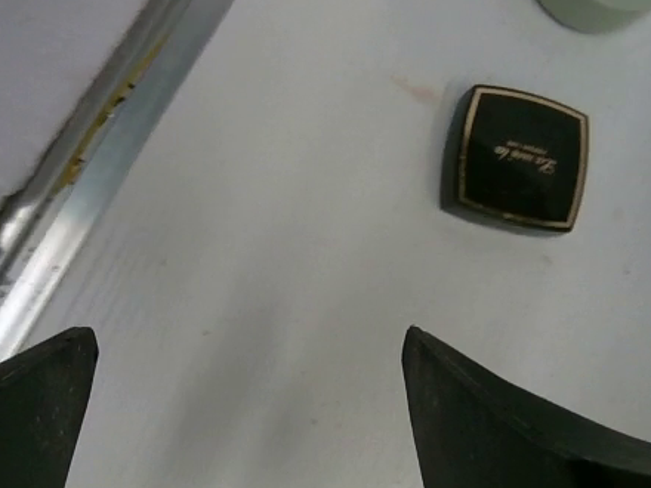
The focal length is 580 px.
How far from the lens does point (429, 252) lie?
29.3 cm

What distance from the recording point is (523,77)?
0.318 m

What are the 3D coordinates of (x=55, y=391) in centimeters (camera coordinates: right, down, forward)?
(-5.9, 3.2, 12.0)

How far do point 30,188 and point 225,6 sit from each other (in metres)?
0.131

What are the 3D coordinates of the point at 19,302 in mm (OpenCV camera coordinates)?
(-139, 26, 250)

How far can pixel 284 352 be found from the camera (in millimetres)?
270

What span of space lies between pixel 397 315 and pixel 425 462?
6.11 inches

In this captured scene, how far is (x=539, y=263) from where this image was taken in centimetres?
30.4

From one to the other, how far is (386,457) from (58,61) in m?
0.243

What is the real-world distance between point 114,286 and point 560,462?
0.737ft

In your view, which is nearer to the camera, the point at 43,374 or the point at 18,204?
the point at 43,374

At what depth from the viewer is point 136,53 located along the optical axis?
0.283 metres

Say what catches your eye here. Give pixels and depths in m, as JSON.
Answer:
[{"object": "metal rail", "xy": [93, 138], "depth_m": 0.270}]

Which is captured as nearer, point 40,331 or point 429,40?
point 40,331

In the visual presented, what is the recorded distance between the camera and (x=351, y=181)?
11.41 inches

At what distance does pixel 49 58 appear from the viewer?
0.873ft

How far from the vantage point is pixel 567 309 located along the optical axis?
0.995 ft

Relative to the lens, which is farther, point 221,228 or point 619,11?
point 619,11
